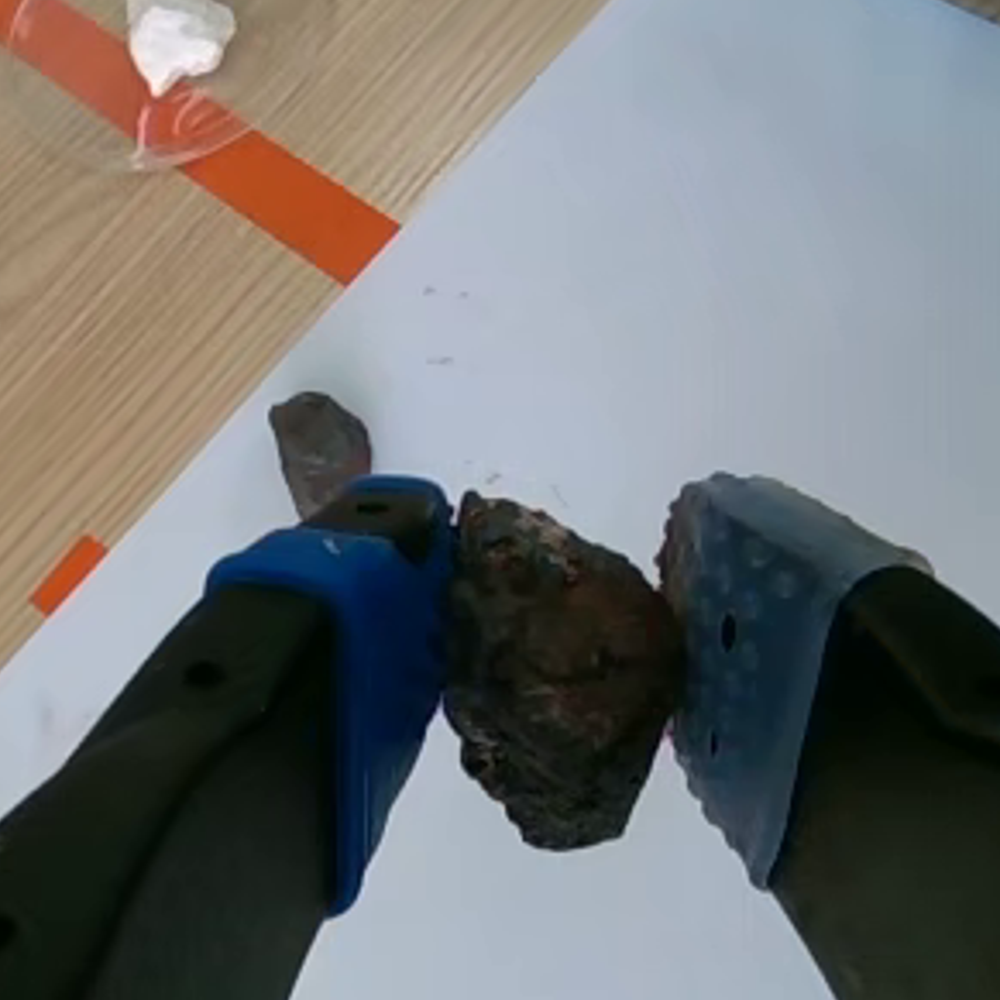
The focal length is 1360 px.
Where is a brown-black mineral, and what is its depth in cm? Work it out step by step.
Position in the image: (561, 682)
Endpoints: (449, 669), (682, 677)
Apparent size = √((682 − 449)² + (677 − 669)²) = 233 px
Actual size ≈ 2.5 cm
Distance from the camera = focal length × actual size / apparent size = 1360 × 2.5 / 233 = 14.6 cm
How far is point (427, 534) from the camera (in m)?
0.138
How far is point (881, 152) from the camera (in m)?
0.300
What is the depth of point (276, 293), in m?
0.320
